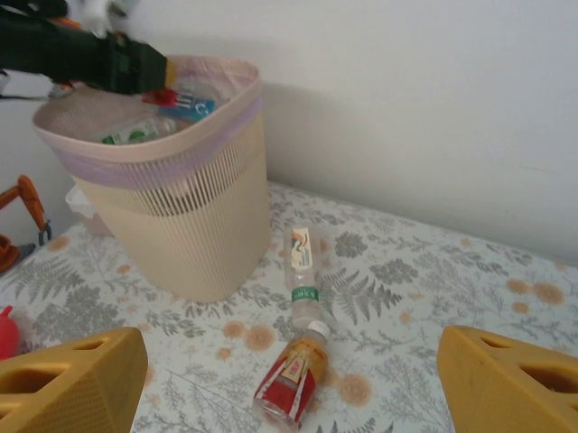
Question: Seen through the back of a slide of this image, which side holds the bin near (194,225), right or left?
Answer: right

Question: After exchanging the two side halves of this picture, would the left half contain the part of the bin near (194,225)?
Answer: no

